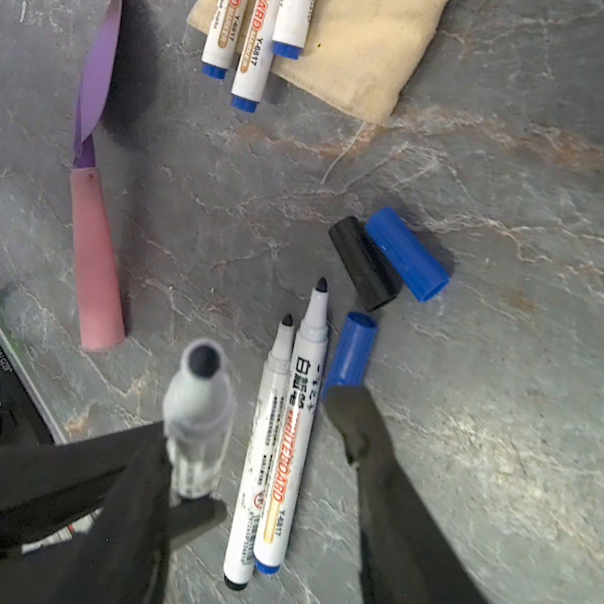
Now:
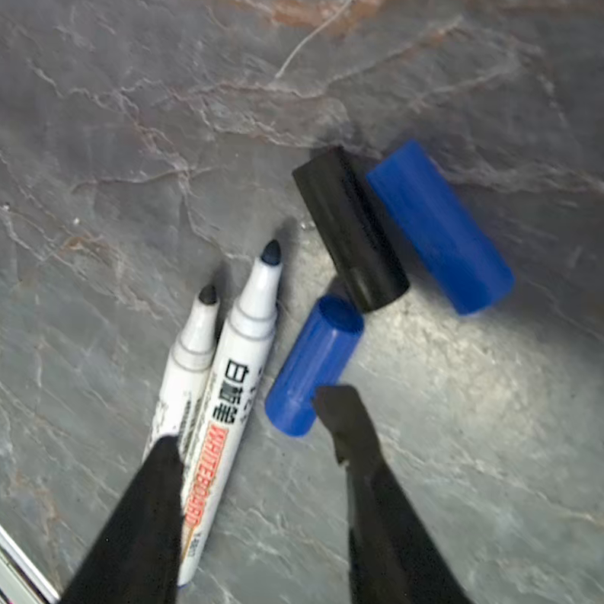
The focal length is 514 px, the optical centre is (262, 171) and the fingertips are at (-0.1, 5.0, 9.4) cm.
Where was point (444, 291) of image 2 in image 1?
[411, 291]
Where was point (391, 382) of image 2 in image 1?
[399, 370]
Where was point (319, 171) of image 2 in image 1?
[339, 229]
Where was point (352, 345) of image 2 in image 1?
[371, 338]
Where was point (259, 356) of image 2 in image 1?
[317, 354]
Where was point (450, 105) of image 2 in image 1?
[409, 188]
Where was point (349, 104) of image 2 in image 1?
[360, 195]
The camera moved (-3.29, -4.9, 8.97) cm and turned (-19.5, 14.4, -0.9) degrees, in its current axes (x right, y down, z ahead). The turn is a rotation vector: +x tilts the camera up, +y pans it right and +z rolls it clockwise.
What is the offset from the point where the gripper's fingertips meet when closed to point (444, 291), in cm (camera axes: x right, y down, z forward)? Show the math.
Same point in image 1: (411, 291)
Lens distortion: small
Without the rotation = (411, 291) rotated by (19.5, -14.4, 0.9) degrees = (275, 113)
Parallax in y = 113 - 291 = -178 px
Pixels from centre = 113 - 171 = -58 px
Depth = (focal length × move down - pixels from centre × move ahead) / parallax = (514 × (-4.9) - (-58) × 8.97) / (-178) = (-2518.6 - (-520.26)) / (-178) = -1998.34 / (-178) = 11.2 cm
Right of the camera = (x - centre x) × depth / focal length = (444 - 262) × 11.2 / 514 = 4.0 cm
Down from the camera = (y - centre y) × depth / focal length = (291 - 171) × 11.2 / 514 = 2.6 cm
Offset = (right, down, depth) - fingertips = (4.0, 2.6, 11.2) - (-0.1, 5.0, 9.4) = (4.1, -2.4, 1.8) cm
Between the fingers? no
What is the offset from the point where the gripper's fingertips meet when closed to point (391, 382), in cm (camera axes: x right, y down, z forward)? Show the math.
Same point in image 1: (399, 370)
Lens distortion: small
Without the rotation = (399, 370) rotated by (19.5, -14.4, 0.9) degrees = (260, 183)
Parallax in y = 183 - 382 = -199 px
Pixels from centre = 183 - 171 = 12 px
Depth = (focal length × move down - pixels from centre × move ahead) / parallax = (514 × (-4.9) - 12 × 8.97) / (-199) = (-2518.6 - 107.64) / (-199) = -2626.24 / (-199) = 13.2 cm
Right of the camera ≈ 3.3 cm
Down from the camera ≈ 5.1 cm
Offset = (right, down, depth) - fingertips = (3.3, 5.1, 13.2) - (-0.1, 5.0, 9.4) = (3.4, 0.1, 3.8) cm
Between the fingers? no
